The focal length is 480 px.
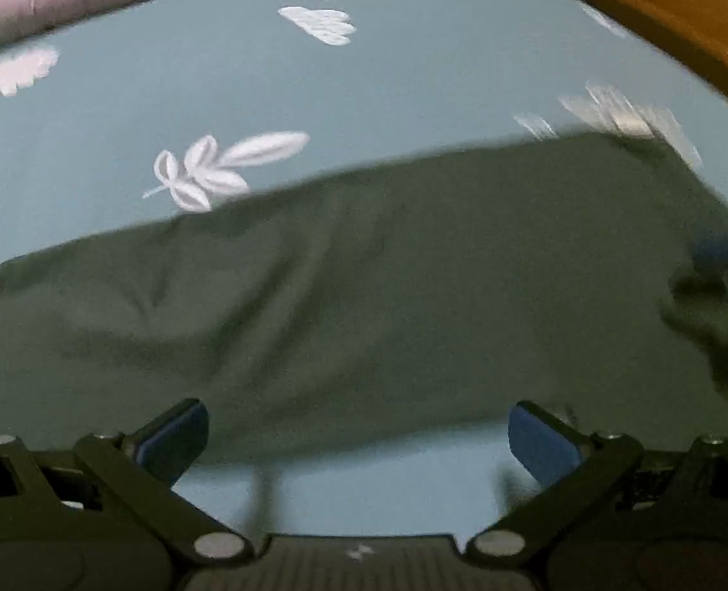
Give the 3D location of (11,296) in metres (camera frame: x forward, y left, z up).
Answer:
(0.240, 0.220, -0.001)

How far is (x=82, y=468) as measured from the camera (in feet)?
0.269

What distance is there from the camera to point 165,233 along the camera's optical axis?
10.96 inches

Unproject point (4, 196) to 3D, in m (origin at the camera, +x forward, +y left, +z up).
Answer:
(0.296, 0.286, 0.078)

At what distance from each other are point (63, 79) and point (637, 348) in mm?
581

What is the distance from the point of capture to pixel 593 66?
49.9 cm

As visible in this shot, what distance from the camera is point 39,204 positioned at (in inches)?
11.52

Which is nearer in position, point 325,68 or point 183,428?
point 183,428

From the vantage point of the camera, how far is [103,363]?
22.4 cm

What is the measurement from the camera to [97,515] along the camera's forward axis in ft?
0.205

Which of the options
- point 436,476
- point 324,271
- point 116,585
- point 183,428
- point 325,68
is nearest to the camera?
point 116,585

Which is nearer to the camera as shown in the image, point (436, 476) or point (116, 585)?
point (116, 585)

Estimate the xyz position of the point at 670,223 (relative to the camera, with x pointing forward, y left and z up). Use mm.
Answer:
(320, -243, 57)

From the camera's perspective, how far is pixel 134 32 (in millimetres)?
476

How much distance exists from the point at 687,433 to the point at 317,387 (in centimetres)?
20.8

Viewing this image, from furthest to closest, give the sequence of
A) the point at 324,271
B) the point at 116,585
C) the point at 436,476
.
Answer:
the point at 324,271
the point at 436,476
the point at 116,585

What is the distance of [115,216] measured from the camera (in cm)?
29.0

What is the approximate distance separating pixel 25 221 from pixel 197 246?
148mm

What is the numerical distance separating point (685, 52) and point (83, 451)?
83.9 centimetres

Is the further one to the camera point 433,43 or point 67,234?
point 433,43

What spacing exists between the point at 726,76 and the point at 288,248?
2.291 ft

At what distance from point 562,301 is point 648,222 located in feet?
0.418

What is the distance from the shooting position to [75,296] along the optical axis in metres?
0.245
